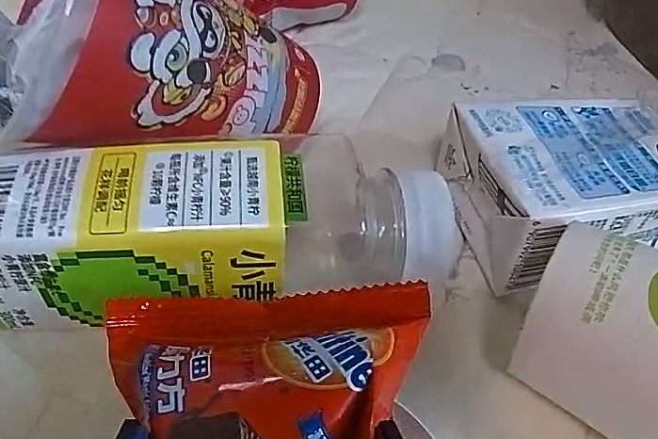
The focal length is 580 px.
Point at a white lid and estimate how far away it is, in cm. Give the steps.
Location: (431, 237)
Edge pixels: (417, 169), (435, 280)
Span in pixels = √((435 − 417)² + (280 − 169)²) = 112 px
True span ≈ 3.5 cm
Distance = focal length × true span / span in pixels = 580 × 3.5 / 112 = 18.1 cm
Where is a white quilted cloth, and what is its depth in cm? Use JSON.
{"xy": [441, 41], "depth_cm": 30.7}
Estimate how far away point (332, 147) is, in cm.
17.1
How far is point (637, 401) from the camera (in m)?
0.129
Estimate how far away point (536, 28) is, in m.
0.322
